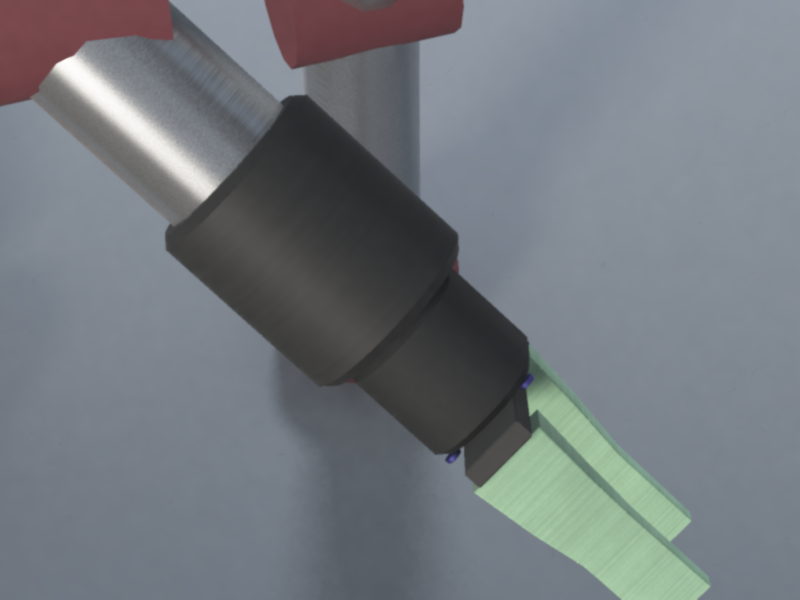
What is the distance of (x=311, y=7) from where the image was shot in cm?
96.7

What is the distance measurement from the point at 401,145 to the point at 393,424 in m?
0.128

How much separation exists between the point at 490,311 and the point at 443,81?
0.505 m

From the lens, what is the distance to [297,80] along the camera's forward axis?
1.239m

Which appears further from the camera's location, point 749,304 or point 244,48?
point 244,48

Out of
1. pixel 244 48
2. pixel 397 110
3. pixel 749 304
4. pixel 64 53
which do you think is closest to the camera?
pixel 64 53

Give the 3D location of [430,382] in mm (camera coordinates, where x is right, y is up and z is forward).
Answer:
(8, -22, 723)

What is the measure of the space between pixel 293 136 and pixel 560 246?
0.469 meters

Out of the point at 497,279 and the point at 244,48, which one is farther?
the point at 244,48

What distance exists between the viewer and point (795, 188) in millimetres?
1193

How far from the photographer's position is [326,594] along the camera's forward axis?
3.468 ft

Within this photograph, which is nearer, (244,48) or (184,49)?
(184,49)

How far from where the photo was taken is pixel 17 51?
0.700 metres

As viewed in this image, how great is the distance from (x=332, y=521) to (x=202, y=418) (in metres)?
0.075

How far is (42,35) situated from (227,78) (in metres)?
0.050

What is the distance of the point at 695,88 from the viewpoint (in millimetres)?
1233

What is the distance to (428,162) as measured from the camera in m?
1.205

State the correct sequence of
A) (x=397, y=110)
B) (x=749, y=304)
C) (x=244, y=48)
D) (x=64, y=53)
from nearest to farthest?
(x=64, y=53), (x=397, y=110), (x=749, y=304), (x=244, y=48)

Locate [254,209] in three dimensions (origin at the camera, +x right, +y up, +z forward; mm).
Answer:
(-38, 23, 709)

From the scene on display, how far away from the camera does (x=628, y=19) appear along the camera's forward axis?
1.263 m

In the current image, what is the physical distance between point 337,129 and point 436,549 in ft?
1.220

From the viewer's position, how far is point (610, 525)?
0.724 metres

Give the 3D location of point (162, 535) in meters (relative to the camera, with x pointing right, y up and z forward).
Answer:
(-0.093, -0.093, 1.076)
